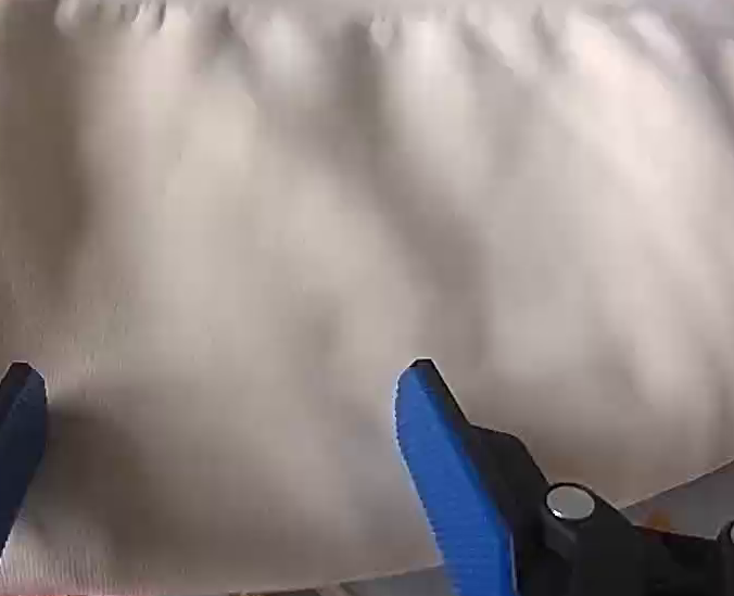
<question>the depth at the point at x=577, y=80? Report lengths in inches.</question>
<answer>8.5</answer>
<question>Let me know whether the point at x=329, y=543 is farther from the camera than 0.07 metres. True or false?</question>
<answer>True.</answer>
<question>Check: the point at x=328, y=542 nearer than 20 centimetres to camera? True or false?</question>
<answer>True.</answer>
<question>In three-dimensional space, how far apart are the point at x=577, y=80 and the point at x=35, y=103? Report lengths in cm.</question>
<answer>17.6</answer>
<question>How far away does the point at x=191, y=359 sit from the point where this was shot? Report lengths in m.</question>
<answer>0.135</answer>
